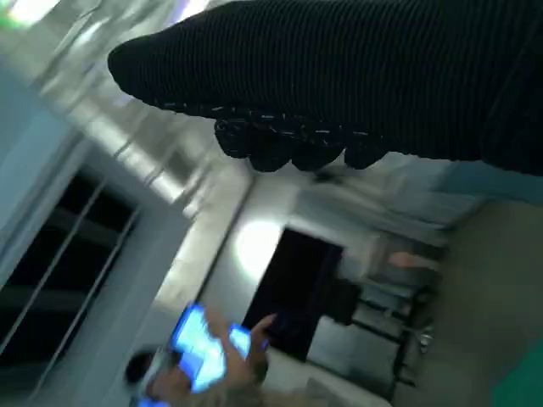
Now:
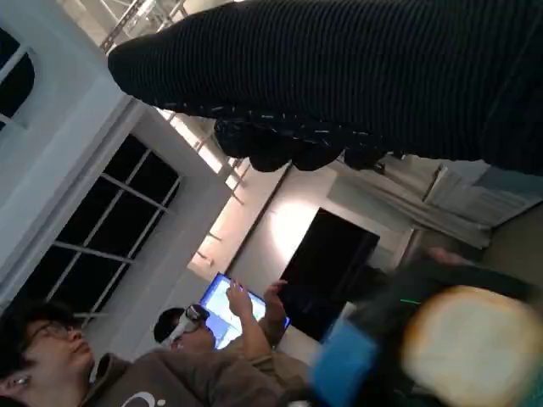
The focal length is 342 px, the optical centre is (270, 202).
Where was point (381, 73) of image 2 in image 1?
on the gripper
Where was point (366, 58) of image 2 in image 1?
on the gripper
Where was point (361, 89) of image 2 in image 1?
on the gripper
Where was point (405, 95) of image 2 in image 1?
on the gripper
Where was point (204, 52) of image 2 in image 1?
on the gripper
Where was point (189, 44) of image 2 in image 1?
on the gripper
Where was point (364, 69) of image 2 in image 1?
on the gripper
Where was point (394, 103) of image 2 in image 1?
on the gripper
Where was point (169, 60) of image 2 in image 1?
on the gripper
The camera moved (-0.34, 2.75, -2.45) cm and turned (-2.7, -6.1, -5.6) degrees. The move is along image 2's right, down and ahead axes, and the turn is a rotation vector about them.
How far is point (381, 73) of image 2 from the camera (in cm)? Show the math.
In image 1: it moves with the camera, so can't triangulate
Depth by eye ≈ 6.0 cm
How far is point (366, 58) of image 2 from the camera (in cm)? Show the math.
In image 1: it moves with the camera, so can't triangulate
Depth by eye ≈ 6.0 cm
